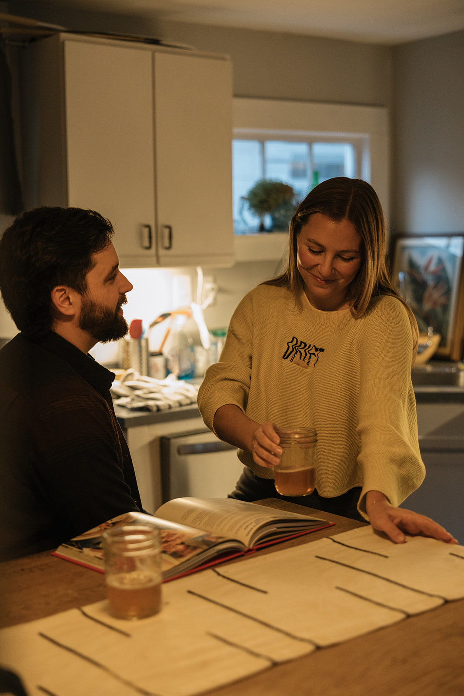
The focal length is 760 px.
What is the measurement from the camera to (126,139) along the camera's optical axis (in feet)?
9.81

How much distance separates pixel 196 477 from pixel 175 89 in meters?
1.58

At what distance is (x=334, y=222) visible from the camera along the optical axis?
166 centimetres

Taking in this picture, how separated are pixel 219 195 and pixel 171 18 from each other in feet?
2.76

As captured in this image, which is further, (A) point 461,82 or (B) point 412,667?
(A) point 461,82

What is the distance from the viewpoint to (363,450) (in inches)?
57.9

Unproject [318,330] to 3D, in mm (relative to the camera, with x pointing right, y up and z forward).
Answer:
(200, 40, 1744)

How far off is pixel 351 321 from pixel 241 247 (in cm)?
202

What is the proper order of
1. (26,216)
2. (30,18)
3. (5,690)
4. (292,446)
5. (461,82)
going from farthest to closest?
1. (461,82)
2. (30,18)
3. (26,216)
4. (292,446)
5. (5,690)

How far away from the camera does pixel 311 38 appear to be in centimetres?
381

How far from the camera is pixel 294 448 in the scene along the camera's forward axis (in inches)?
52.3

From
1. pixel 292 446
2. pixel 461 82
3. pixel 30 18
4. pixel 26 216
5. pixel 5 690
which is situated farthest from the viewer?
pixel 461 82

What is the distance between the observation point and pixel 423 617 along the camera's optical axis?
3.32 feet

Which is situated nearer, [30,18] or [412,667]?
[412,667]

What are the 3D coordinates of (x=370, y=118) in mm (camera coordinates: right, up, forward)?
(740, 1225, 4047)

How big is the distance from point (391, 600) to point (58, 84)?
2.40 meters

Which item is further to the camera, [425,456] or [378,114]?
[378,114]

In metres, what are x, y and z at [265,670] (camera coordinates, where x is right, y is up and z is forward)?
(0.04, -0.37, 0.88)

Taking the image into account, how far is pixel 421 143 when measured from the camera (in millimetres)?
3998

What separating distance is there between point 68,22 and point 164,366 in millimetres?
1521

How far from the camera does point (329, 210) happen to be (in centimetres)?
167

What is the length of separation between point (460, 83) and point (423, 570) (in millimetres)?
3169

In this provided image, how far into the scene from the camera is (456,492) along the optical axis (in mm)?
3145
